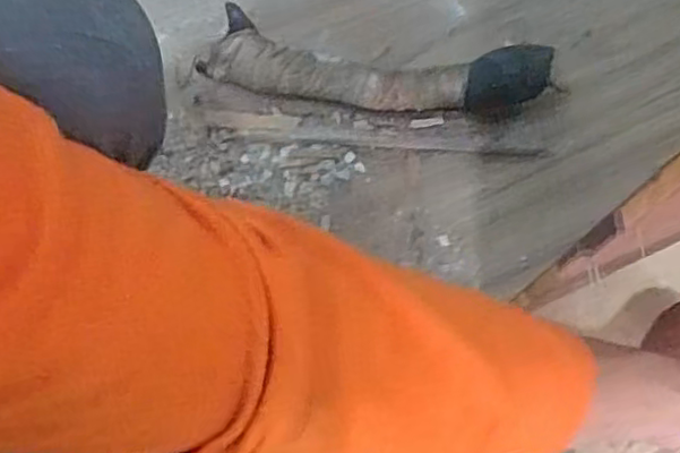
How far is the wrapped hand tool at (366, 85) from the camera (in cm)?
65.9
